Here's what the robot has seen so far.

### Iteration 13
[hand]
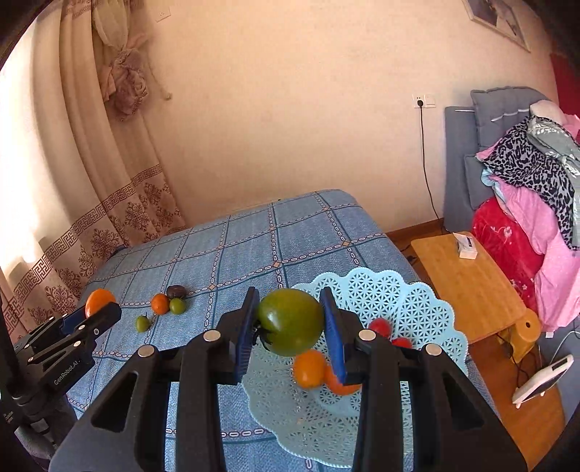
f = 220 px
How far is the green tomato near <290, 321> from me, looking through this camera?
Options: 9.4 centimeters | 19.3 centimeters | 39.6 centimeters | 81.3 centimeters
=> 9.4 centimeters

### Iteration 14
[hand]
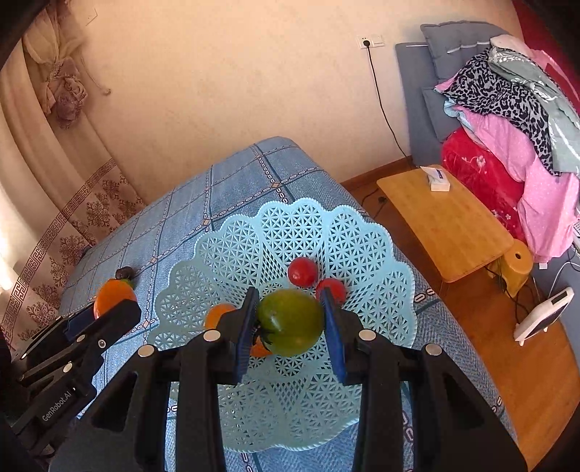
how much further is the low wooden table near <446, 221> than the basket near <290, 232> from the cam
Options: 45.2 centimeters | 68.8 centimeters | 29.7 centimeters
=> 45.2 centimeters
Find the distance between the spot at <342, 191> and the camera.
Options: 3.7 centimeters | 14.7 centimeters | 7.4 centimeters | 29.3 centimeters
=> 29.3 centimeters
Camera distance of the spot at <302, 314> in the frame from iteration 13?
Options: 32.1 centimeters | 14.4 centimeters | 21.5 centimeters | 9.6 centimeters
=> 9.6 centimeters
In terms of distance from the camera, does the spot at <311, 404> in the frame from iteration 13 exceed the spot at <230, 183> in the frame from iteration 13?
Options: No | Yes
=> No
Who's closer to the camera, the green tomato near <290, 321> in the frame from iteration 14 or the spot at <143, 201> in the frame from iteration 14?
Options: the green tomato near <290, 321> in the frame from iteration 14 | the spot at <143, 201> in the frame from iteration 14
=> the green tomato near <290, 321> in the frame from iteration 14
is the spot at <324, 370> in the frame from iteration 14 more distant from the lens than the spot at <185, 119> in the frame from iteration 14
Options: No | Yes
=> No
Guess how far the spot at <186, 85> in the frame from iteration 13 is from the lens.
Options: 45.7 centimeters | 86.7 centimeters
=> 86.7 centimeters
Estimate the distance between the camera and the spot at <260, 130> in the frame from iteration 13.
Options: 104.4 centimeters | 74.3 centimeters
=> 104.4 centimeters
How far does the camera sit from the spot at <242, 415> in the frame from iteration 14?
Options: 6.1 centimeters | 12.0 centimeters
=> 12.0 centimeters
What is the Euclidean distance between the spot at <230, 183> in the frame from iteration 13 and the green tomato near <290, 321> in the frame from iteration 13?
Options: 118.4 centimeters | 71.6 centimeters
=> 118.4 centimeters
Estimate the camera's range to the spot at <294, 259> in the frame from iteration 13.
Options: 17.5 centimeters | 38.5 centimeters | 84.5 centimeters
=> 38.5 centimeters
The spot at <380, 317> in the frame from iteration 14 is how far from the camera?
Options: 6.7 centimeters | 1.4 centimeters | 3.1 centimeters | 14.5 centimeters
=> 14.5 centimeters
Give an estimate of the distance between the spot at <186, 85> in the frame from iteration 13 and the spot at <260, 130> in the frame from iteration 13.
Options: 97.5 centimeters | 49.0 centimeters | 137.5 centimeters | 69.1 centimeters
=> 49.0 centimeters
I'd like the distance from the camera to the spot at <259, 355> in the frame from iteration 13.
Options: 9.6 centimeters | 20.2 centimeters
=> 20.2 centimeters
